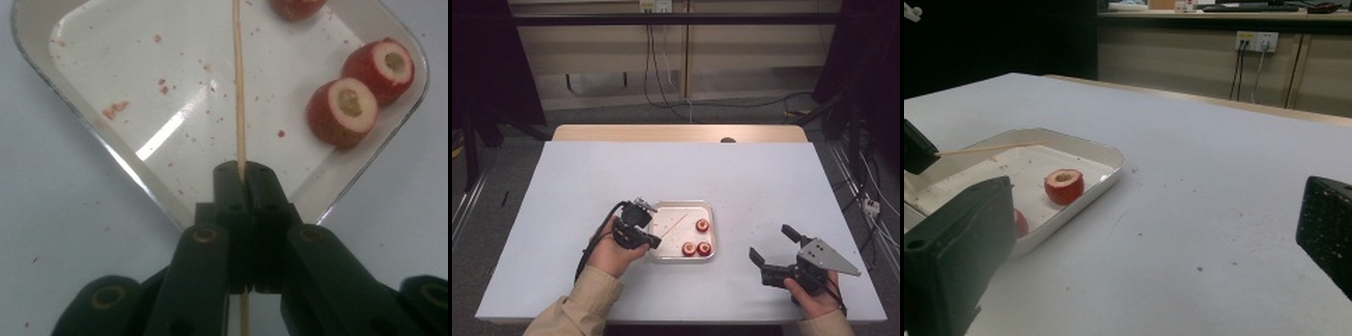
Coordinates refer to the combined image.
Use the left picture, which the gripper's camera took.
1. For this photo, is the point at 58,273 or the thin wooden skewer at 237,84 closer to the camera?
the point at 58,273
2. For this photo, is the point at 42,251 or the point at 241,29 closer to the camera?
the point at 42,251
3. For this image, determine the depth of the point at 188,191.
12.9 centimeters
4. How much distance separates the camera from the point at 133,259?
12.0 centimeters
